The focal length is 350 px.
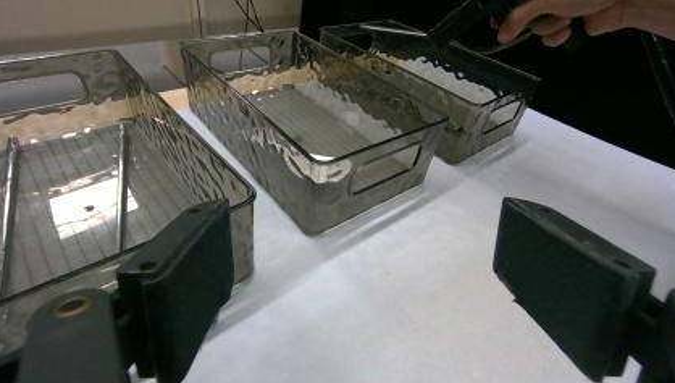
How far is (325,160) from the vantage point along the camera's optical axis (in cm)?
24.0

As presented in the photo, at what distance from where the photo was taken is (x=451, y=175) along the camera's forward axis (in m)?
0.38

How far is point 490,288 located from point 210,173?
22.8 cm

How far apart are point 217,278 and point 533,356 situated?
0.23 m

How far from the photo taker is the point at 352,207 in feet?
0.98

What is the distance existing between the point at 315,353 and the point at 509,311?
146 millimetres

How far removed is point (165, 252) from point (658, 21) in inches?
16.24

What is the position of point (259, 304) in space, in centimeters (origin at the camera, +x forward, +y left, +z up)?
(23.4, 5.2, -7.6)

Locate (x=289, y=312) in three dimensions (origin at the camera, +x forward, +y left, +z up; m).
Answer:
(0.233, 0.032, -0.081)

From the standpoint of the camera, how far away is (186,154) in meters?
0.28

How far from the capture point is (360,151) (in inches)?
10.13

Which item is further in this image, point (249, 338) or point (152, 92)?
point (152, 92)

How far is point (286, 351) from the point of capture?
0.21 meters

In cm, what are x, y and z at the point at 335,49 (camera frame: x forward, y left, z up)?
(47.3, 0.3, 19.3)

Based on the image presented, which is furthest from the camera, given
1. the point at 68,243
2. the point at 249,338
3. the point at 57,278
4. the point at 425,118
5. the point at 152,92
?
the point at 425,118

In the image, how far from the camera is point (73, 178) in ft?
0.99

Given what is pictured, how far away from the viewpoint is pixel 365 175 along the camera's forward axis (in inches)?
14.07

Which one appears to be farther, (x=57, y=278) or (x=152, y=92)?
(x=152, y=92)

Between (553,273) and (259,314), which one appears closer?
(553,273)

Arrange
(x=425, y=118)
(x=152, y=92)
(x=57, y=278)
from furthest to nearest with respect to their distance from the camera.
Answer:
1. (x=425, y=118)
2. (x=152, y=92)
3. (x=57, y=278)

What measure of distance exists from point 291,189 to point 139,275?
220mm

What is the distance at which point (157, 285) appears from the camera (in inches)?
2.37

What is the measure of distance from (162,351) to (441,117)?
303mm
